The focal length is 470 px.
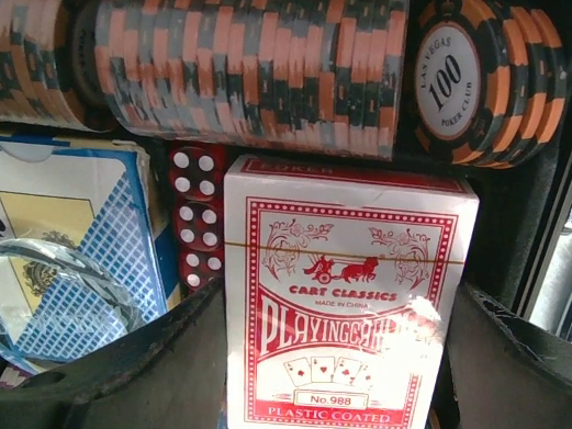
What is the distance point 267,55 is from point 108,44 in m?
0.035

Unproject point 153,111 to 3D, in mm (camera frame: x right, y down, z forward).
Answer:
(-30, -24, 114)

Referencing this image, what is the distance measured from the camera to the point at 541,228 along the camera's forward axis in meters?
0.113

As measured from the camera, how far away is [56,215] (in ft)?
0.525

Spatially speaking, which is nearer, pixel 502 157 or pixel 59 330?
pixel 502 157

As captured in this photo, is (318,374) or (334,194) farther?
(318,374)

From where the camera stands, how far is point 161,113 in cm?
11.3

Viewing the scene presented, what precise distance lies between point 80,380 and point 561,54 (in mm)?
106

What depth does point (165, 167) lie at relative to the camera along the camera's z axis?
0.486ft

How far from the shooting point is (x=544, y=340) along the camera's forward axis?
0.085 metres

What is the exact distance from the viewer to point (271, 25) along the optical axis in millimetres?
101

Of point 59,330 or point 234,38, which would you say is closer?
point 234,38

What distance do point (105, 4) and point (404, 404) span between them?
13.5 cm

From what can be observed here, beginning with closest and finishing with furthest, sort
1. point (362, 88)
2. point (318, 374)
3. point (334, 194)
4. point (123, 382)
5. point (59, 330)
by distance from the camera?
point (123, 382), point (362, 88), point (334, 194), point (318, 374), point (59, 330)

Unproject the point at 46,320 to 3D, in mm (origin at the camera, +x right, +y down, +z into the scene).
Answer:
(-86, 39, 181)

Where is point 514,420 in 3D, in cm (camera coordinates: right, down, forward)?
(4.0, 3.6, 7.7)

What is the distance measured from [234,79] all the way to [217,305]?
57 mm

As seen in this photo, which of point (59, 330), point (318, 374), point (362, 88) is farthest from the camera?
point (59, 330)

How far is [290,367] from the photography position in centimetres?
14.2

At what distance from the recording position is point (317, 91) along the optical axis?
10.1 cm

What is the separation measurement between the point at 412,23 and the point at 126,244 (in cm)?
11.0

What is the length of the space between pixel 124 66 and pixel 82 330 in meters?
0.110

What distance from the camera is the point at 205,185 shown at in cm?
14.3
